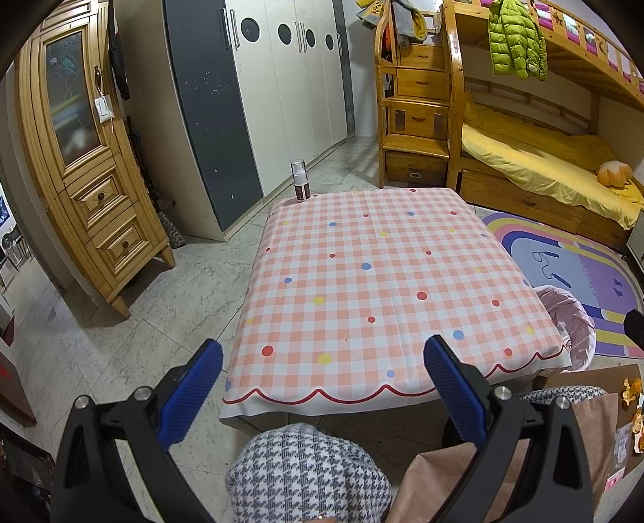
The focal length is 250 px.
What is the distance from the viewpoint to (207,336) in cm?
82.1

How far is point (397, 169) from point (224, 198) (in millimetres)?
1084

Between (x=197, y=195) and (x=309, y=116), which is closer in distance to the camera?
(x=197, y=195)

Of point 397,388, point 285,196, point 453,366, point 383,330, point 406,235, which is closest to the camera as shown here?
point 453,366

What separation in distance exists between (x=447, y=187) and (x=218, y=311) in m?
1.406

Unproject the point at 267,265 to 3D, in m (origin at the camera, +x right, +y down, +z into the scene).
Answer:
(-0.092, 0.007, 0.415)

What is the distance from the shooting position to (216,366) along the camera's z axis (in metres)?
0.100

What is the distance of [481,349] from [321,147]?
2.080 meters

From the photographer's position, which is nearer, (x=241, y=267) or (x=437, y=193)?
(x=437, y=193)

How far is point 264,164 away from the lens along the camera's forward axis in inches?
55.05

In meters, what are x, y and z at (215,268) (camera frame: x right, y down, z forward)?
(-0.502, 0.029, 1.111)

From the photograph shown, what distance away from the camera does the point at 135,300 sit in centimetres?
100.3

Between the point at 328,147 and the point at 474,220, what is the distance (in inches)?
76.33

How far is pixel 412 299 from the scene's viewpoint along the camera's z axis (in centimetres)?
32.2

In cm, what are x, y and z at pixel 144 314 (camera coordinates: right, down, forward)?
(-82.1, 23.6, 92.7)

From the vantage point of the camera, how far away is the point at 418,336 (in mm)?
278

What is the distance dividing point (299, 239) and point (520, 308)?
0.393 m

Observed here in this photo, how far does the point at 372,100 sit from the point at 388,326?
2.841 meters

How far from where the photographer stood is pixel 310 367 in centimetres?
26.5

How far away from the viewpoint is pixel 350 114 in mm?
2415

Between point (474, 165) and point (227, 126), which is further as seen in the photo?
point (474, 165)

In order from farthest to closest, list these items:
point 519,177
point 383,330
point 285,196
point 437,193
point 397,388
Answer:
1. point 285,196
2. point 519,177
3. point 437,193
4. point 383,330
5. point 397,388

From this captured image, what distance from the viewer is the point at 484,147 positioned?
1078 millimetres
